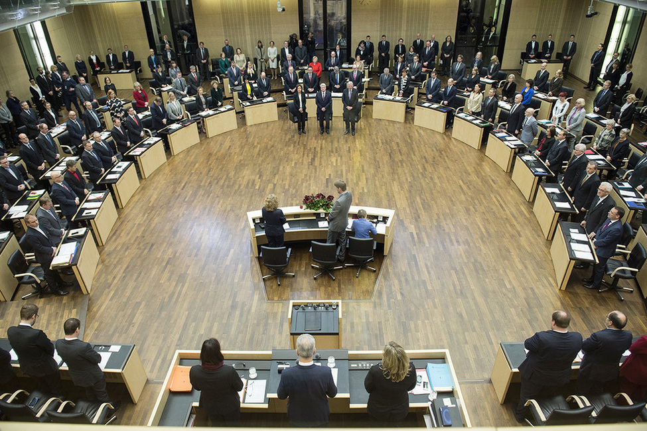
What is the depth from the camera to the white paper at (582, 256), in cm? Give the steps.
Opposite edges: (574, 254), (593, 256)
Actual size parallel to the image plane ≈ 27.8 cm
Size in the image = √((593 - 574)² + (256 - 254)²) = 19 px
Focal length ≈ 420 px
Distance from the camera = focal length · actual size / size in the image = 420 · 27.8 / 19 = 614.5 cm
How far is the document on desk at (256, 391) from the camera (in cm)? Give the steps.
Opposite edges: (255, 379), (255, 403)
Actual size parallel to the image plane ≈ 25.2 cm
Size in the image = 403 - 379 = 24 px
Distance from the camera = focal length · actual size / size in the image = 420 · 25.2 / 24 = 441.0 cm
